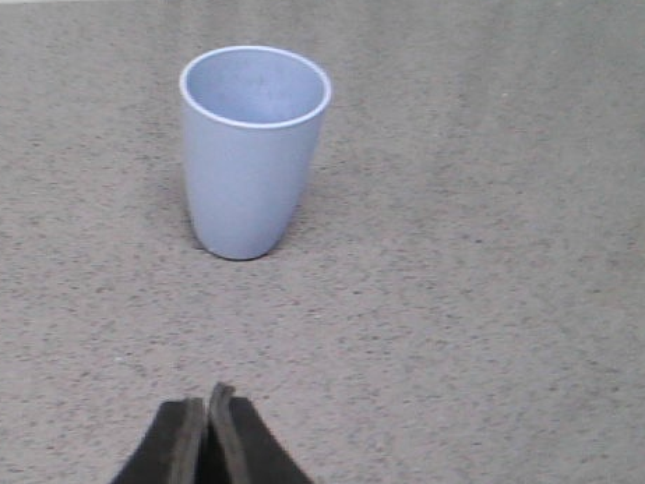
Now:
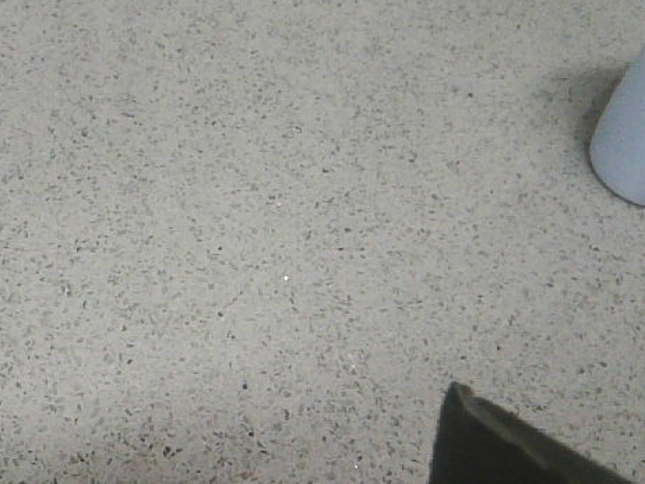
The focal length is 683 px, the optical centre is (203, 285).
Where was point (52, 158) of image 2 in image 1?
[136, 275]
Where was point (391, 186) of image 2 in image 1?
[412, 305]
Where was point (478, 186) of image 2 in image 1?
[486, 308]
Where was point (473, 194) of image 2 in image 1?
[483, 315]
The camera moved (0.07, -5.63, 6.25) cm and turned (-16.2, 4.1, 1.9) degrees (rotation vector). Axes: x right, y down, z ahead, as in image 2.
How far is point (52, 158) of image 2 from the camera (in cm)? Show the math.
Match in image 1: (136, 275)
Lens distortion: small
With the camera's turn undone = (136, 275) rotated by (16.2, -4.1, -1.9) degrees = (78, 78)
Shift in y = 78 − 158 = -80 px
Pixels from centre = 78 − 285 = -207 px
Depth = (focal length × move down − pixels from centre × move ahead) ÷ shift = (683 × (-5.63) − (-207) × 6.25) ÷ (-80) = (-3845.29 − (-1293.75)) ÷ (-80) = -2551.54 ÷ (-80) = 31.9 cm
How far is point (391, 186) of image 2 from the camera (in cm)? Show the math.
Match in image 1: (412, 305)
Lens distortion: small
With the camera's turn undone = (412, 305) rotated by (16.2, -4.1, -1.9) degrees = (363, 103)
Shift in y = 103 − 186 = -83 px
Pixels from centre = 103 − 285 = -182 px
Depth = (focal length × move down − pixels from centre × move ahead) ÷ shift = (683 × (-5.63) − (-182) × 6.25) ÷ (-83) = (-3845.29 − (-1137.5)) ÷ (-83) = -2707.79 ÷ (-83) = 32.6 cm
